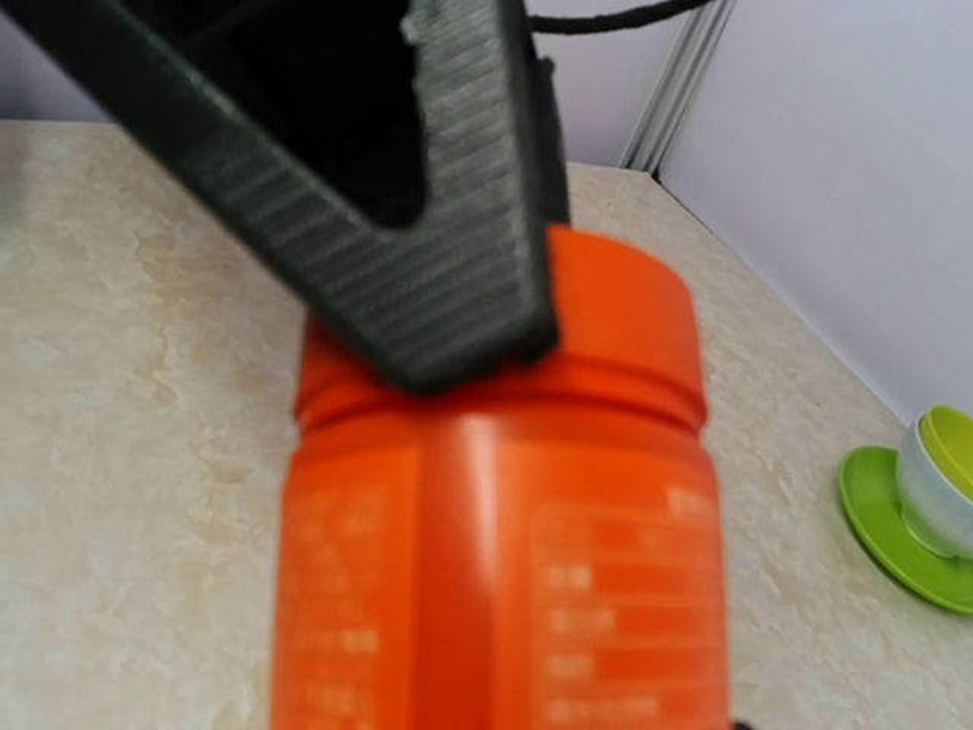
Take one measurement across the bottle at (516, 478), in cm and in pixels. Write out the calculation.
True size: about 4.5 cm
Edges: (289, 478), (713, 478)
Size in pixels = 713 - 289 = 424 px
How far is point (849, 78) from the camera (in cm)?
69.5
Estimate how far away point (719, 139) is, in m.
0.848
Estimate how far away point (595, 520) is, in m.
0.067
